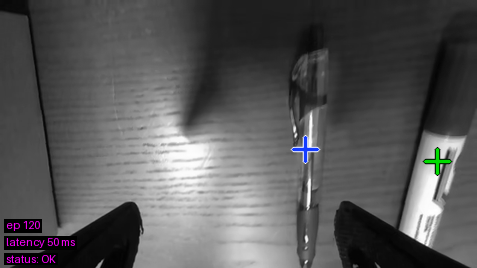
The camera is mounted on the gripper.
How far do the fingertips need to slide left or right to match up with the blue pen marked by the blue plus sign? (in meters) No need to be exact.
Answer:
0.03 right
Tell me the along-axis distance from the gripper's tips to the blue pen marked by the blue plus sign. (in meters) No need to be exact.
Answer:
0.03
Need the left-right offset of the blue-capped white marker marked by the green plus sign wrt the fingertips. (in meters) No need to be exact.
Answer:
0.09 right
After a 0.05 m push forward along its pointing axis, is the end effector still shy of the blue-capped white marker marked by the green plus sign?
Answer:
No
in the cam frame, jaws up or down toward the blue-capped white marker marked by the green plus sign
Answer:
up
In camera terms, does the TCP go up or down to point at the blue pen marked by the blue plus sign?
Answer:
up
